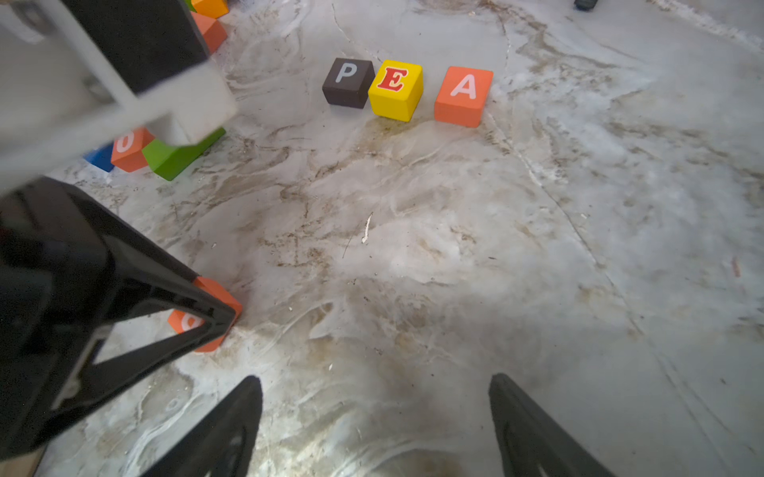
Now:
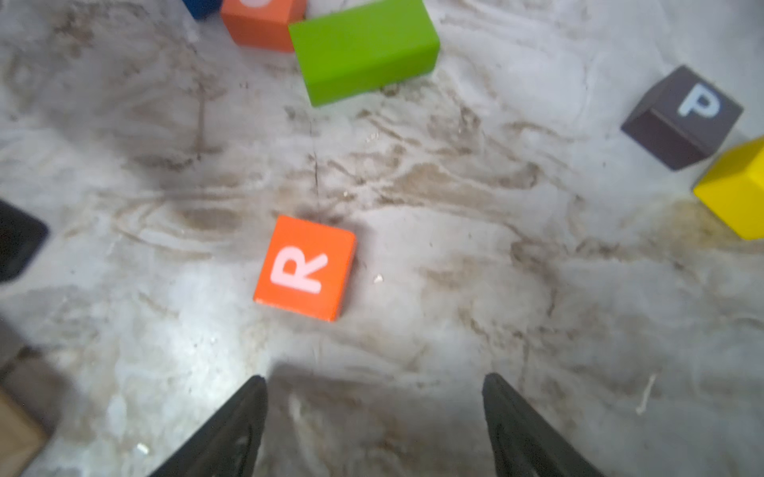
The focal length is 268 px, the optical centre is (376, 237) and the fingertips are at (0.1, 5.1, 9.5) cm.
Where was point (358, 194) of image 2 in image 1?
[198, 210]
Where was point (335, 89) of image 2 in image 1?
[174, 166]
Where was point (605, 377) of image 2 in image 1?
[341, 232]
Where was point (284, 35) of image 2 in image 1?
[141, 156]
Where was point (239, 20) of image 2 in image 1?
[121, 160]
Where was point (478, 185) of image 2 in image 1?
[258, 173]
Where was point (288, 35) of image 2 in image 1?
[142, 154]
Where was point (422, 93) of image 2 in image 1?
[223, 144]
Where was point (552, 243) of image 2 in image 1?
[302, 180]
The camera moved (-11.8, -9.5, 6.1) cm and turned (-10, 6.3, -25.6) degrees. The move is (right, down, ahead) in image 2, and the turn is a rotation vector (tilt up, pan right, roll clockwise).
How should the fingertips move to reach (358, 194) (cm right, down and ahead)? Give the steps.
In image 1: (198, 210)
Lens distortion: small
With the camera's turn undone = (198, 210) rotated by (10, -6.3, 25.6) degrees = (185, 64)
Parallax in x = 185 - 358 = -173 px
Pixels from centre = 185 - 376 = -191 px
Depth = (focal length * move right - pixels from centre * move ahead) / parallax = (268 * (-11.8) - (-191) * 6.1) / (-173) = (-3162.4 - (-1165.1)) / (-173) = -1997.3 / (-173) = 11.5 cm
Right of the camera = (x - centre x) * depth / focal length = (358 - 376) * 11.5 / 268 = -0.8 cm
Down from the camera = (y - centre y) * depth / focal length = (194 - 237) * 11.5 / 268 = -1.8 cm
Offset = (right, down, depth) - fingertips = (-0.8, -1.8, 11.5) - (0.1, 5.1, 9.5) = (-0.9, -6.9, 2.0) cm
Between the fingers? no
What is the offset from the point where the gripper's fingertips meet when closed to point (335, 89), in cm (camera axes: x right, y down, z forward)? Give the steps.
In image 1: (174, 166)
Lens distortion: small
With the camera's turn undone = (174, 166) rotated by (10, -6.3, 25.6) degrees = (174, -2)
Parallax in x = 174 - 335 = -161 px
Pixels from centre = 174 - 376 = -202 px
Depth = (focal length * move right - pixels from centre * move ahead) / parallax = (268 * (-11.8) - (-202) * 6.1) / (-161) = (-3162.4 - (-1232.2)) / (-161) = -1930.2 / (-161) = 12.0 cm
Right of the camera: about -1.8 cm
Down from the camera: about -6.2 cm
Offset = (right, down, depth) - fingertips = (-1.8, -6.2, 12.0) - (0.1, 5.1, 9.5) = (-1.9, -11.3, 2.5) cm
Between the fingers? no
